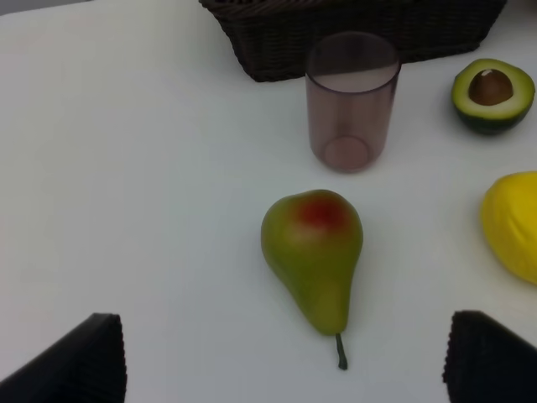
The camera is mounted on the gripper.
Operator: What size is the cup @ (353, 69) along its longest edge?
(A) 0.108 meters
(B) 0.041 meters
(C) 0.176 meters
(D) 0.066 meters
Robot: (A)
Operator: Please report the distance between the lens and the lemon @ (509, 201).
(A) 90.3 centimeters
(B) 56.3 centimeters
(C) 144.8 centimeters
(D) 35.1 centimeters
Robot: (D)
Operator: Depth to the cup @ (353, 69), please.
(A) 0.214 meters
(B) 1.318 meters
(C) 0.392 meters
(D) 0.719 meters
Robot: (C)
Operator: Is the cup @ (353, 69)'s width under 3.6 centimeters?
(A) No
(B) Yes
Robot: (A)
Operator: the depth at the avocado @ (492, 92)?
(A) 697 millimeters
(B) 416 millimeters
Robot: (B)
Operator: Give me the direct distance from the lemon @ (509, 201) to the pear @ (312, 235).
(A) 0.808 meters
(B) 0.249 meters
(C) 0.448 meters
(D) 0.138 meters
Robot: (D)
